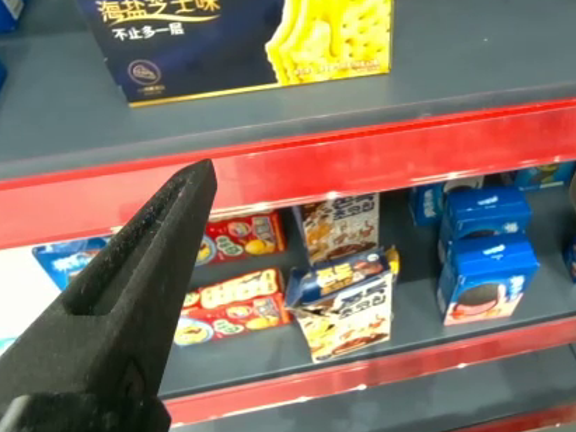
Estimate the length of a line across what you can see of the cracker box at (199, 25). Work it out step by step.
Actual size ≈ 16.0 cm
Endpoints: (88, 25), (390, 25)
Apparent size = 390 - 88 = 302 px
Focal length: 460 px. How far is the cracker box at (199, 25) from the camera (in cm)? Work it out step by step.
Distance from the camera = focal length × actual size / apparent size = 460 × 16.0 / 302 = 24.4 cm
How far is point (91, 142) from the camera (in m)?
0.26
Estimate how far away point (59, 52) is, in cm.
30.4
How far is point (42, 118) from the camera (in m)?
0.27
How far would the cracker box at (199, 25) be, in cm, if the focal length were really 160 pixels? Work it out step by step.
Distance from the camera = focal length × actual size / apparent size = 160 × 16.0 / 302 = 8.5 cm
